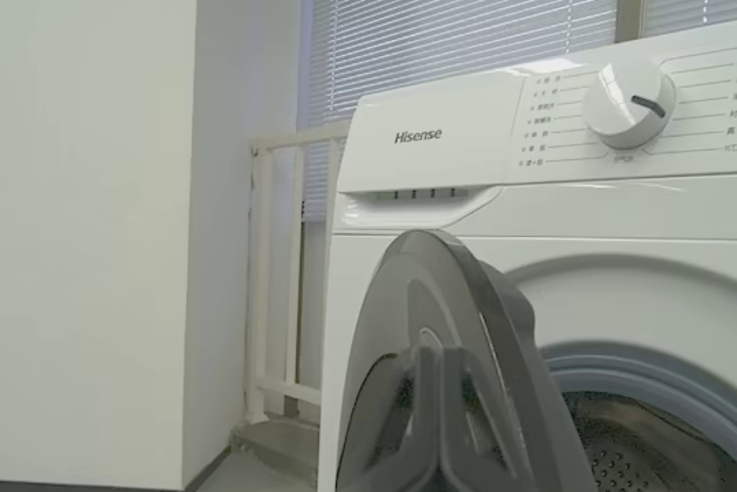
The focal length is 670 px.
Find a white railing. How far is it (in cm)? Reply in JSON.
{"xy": [262, 384], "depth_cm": 201.9}
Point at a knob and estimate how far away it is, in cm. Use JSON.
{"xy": [628, 100], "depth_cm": 41.2}
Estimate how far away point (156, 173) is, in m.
1.691
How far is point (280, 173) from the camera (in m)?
2.043
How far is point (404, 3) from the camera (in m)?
1.721
